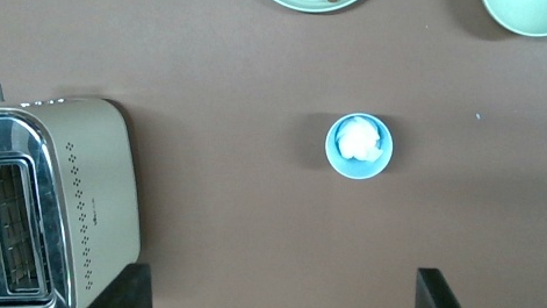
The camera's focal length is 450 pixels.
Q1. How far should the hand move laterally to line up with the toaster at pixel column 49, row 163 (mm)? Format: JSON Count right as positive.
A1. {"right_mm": -260}

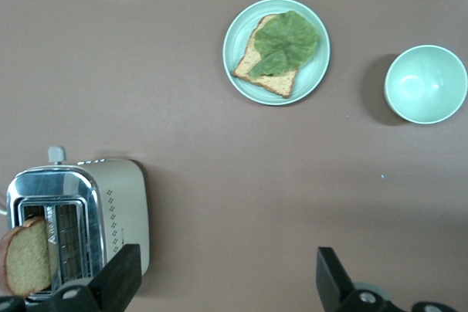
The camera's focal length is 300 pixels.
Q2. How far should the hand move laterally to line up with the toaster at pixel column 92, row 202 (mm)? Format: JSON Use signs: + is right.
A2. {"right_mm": -224}

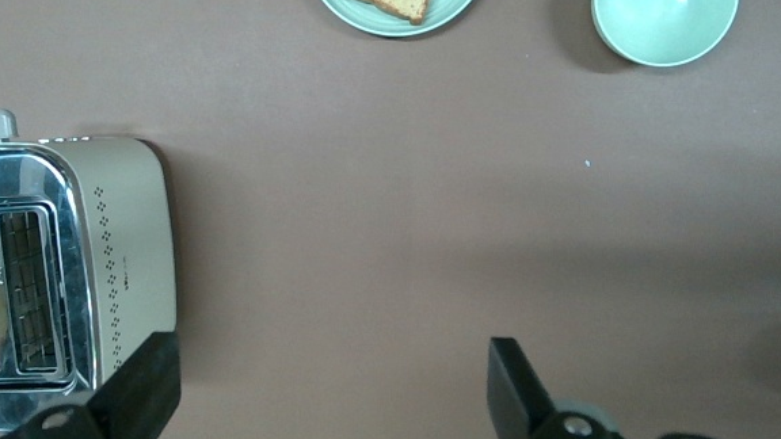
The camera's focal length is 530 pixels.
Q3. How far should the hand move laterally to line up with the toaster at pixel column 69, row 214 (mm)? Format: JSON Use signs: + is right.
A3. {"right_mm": -238}

